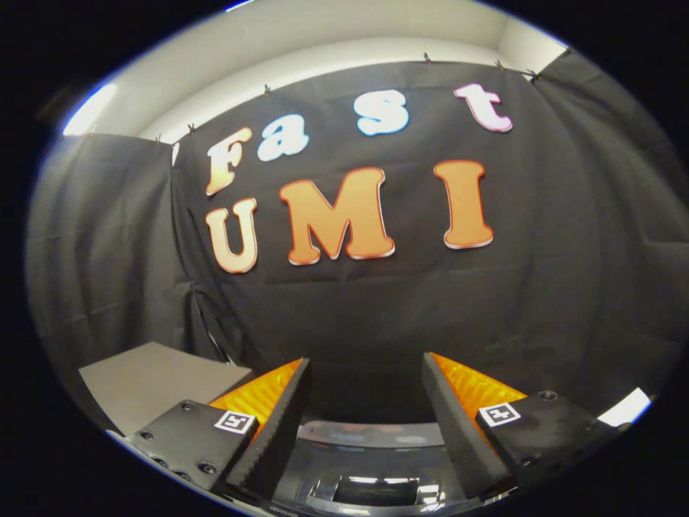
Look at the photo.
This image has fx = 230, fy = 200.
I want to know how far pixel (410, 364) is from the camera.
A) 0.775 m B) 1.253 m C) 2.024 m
A
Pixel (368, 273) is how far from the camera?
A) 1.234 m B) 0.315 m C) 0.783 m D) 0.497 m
C
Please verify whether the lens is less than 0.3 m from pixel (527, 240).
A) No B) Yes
A
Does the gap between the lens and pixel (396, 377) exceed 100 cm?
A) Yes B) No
B
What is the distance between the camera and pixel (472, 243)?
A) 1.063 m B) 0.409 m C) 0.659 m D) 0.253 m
C
